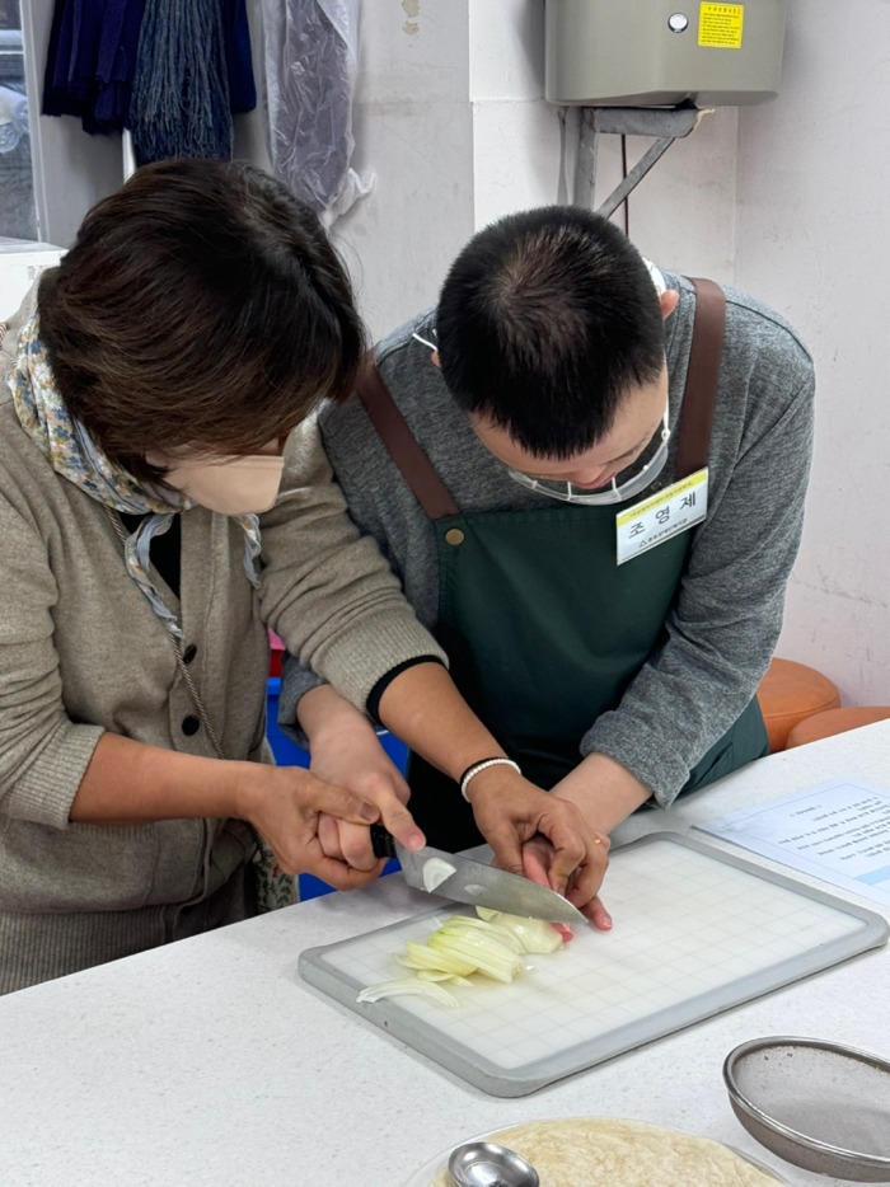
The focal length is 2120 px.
Planning a pinch grasp: is the kitchen knife near (473, 881) narrower than the 0.06 feet finger gap? No.
what length is the onion slice pile near (468, 953)
Give it in feet. Answer in a sentence. I'd say 0.6 feet.
what is distance of the onion slice pile near (468, 953) to the camera
Give it in feet. Answer in a sentence. The onion slice pile near (468, 953) sits about 6.2 feet away.
